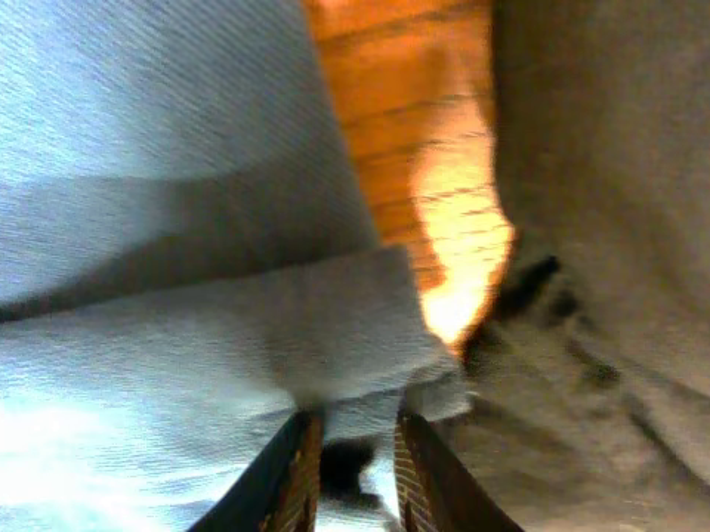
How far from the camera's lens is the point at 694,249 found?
8.5 centimetres

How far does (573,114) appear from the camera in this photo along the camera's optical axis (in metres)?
0.07

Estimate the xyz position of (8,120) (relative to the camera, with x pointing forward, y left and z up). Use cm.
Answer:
(7.2, 5.3, 2.2)

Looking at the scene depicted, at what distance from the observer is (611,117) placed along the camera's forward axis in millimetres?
73

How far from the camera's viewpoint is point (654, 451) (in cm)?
11.4

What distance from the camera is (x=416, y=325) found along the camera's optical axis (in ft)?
0.29

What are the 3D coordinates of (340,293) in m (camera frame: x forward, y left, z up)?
(0.086, 0.002, -0.005)

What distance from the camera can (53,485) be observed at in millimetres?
109

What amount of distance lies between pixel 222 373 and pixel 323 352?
20mm

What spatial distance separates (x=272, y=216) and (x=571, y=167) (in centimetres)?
5.1

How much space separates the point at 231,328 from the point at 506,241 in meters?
0.06

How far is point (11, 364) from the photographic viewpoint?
0.291 feet

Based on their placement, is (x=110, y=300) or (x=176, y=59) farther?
(x=110, y=300)

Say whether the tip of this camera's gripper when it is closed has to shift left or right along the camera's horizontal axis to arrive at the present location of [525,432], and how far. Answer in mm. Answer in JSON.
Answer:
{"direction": "right", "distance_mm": 40}

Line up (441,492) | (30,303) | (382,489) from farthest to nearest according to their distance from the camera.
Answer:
(382,489), (30,303), (441,492)

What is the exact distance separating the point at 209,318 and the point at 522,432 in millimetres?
77

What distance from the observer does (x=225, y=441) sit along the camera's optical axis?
0.10 m

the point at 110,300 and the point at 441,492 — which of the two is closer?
the point at 441,492

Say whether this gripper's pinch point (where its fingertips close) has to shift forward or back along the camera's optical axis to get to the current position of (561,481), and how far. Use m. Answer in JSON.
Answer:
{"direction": "forward", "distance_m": 0.023}

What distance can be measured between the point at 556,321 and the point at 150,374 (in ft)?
0.27

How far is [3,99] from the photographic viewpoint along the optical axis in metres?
0.07

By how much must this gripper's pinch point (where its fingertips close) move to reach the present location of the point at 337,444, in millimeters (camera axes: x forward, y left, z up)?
(6, 3, -3)

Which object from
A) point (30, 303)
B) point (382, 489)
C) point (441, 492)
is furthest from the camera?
point (382, 489)

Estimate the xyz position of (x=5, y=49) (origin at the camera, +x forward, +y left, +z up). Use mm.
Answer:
(67, 49, 31)

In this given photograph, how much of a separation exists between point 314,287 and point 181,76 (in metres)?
0.04

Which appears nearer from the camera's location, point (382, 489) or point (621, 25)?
point (621, 25)

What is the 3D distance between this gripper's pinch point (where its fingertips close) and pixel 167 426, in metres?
0.04
